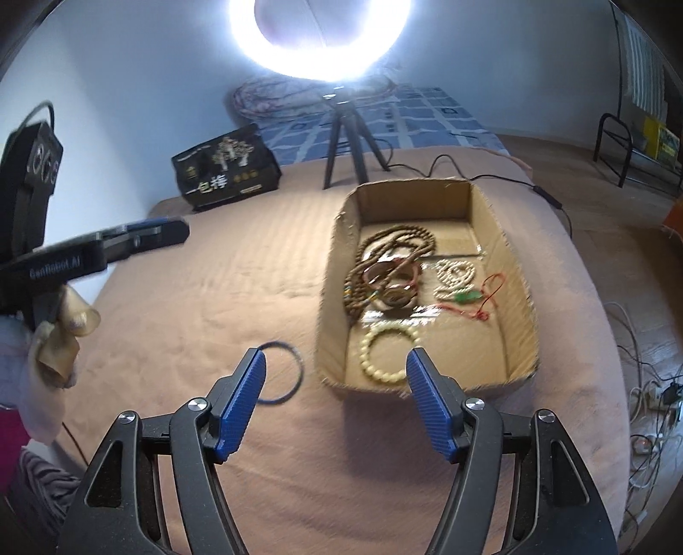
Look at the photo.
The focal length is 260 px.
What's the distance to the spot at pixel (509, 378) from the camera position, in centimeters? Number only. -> 18.4
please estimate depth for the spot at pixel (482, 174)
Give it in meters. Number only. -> 0.406
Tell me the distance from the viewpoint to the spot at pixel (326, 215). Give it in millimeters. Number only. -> 415
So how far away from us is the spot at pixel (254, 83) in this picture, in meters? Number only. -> 0.850
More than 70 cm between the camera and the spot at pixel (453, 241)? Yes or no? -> no
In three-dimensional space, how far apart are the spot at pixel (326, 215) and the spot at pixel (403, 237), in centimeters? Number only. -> 14.7
